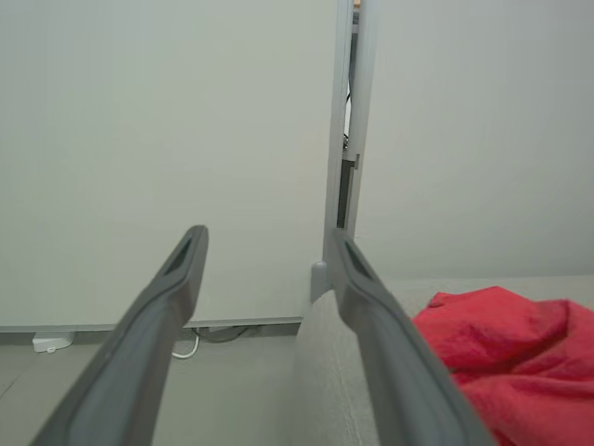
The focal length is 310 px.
Based on this photo, what's the distance between the surface at (117,263) and the surface at (385,172)?
~65.6 cm
Give me the range from the camera to the surface at (385,172).
~69.3 cm
Now find how far the surface at (55,58) is from the surface at (285,81).
~43.9 cm
Estimate how far from the lens the surface at (117,263) is.
~68.3 cm
So how far away from us is the surface at (287,228) in this picture?
~71.3 cm
Length of the straight line joining the surface at (484,145) and the surface at (287,228)?
~47.4 cm
is the surface at (484,145) nearer to camera compared to the surface at (328,58)
Yes or no?
No
